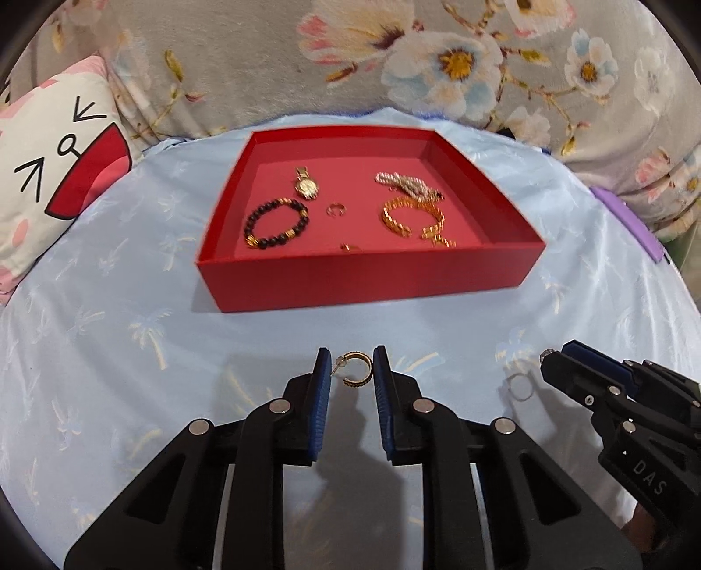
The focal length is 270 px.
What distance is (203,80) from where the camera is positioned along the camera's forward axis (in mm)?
304

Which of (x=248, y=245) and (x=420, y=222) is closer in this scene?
(x=248, y=245)

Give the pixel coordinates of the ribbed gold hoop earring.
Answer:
(356, 368)

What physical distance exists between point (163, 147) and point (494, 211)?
55.1 centimetres

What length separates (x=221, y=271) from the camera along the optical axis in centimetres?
14.0

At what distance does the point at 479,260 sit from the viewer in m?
0.165

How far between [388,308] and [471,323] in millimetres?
61

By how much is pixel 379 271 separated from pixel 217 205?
12.4 cm

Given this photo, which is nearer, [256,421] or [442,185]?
[256,421]

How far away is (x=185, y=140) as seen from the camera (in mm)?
391

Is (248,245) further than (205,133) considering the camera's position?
No

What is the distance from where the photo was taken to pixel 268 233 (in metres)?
0.225

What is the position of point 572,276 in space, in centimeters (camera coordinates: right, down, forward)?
(23.6, -0.9, 21.5)

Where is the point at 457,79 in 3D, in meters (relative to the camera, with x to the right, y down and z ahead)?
(0.188, -0.361, 0.344)

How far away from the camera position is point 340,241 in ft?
0.736

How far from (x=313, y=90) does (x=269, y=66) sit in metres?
0.091

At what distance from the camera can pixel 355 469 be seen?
0.112 meters

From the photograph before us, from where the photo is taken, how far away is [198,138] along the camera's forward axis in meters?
0.401
